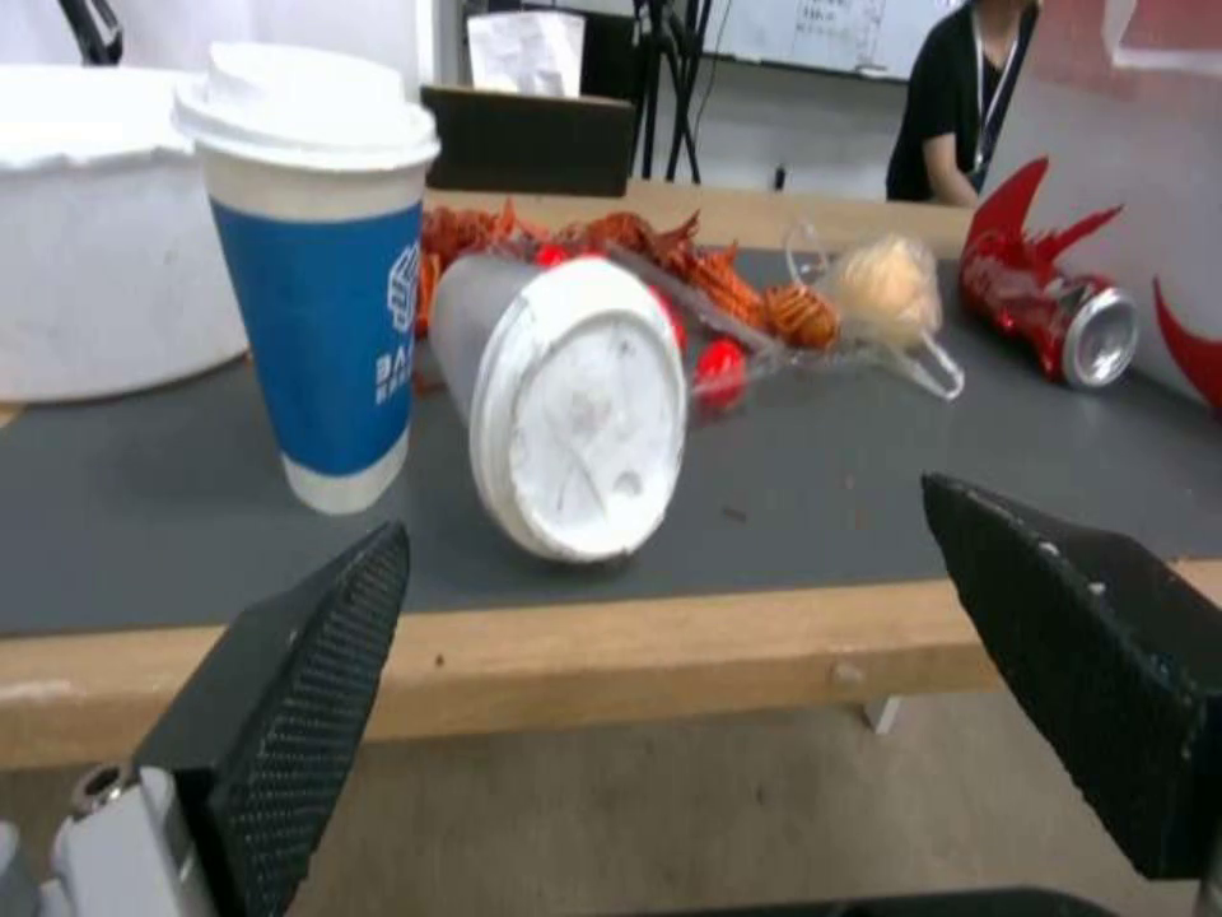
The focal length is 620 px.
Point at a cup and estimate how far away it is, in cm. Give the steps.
Pixel: (561, 367)
Endpoints: (468, 431), (680, 363)
Size in the image = sqrt((680 - 468)^2 + (431 - 363)^2) = 223 px
Actual size: about 7.6 cm
Depth = focal length * actual size / size in the image = 620 * 7.6 / 223 = 21.1 cm
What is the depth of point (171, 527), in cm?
24.2
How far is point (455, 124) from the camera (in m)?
0.638
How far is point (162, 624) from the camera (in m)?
0.209
